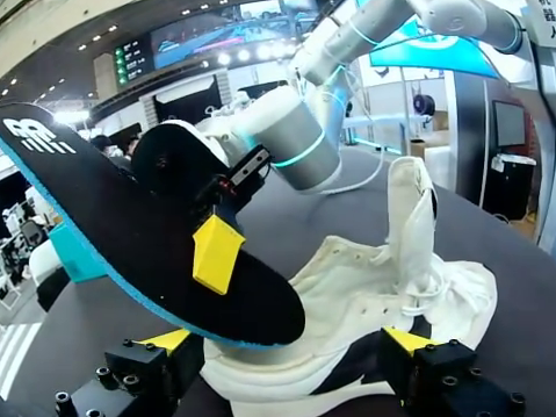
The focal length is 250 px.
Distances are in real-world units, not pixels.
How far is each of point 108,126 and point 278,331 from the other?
7427 millimetres

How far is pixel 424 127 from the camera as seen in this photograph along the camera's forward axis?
244.3cm

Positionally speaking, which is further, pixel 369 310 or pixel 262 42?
pixel 262 42

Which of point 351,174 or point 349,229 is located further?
point 351,174

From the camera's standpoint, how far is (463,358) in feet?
0.166

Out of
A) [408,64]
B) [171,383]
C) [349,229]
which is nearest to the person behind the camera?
[171,383]

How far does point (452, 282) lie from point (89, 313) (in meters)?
0.524

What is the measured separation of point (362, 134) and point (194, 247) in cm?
499.0

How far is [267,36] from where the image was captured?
519.6 centimetres

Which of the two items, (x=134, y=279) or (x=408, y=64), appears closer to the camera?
(x=134, y=279)

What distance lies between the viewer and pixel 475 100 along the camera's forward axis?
50.35 inches

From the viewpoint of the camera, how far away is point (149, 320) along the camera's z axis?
0.291 metres

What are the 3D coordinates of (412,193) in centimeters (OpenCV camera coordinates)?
(8.8, -1.2, 14.5)

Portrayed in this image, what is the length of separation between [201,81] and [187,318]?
261.66 inches

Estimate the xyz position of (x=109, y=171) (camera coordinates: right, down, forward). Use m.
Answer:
(-0.096, -0.024, 0.115)

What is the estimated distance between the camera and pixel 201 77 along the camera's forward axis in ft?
17.911

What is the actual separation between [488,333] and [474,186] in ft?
6.642

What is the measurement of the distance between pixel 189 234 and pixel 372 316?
0.379 ft

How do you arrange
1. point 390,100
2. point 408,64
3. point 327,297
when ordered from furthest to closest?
1. point 390,100
2. point 408,64
3. point 327,297

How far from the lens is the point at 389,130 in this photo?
380.2 cm

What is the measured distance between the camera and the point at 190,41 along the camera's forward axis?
4.963 metres

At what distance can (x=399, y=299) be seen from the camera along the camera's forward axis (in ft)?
0.424

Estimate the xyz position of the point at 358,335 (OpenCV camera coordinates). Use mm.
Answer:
(45, 71, 121)
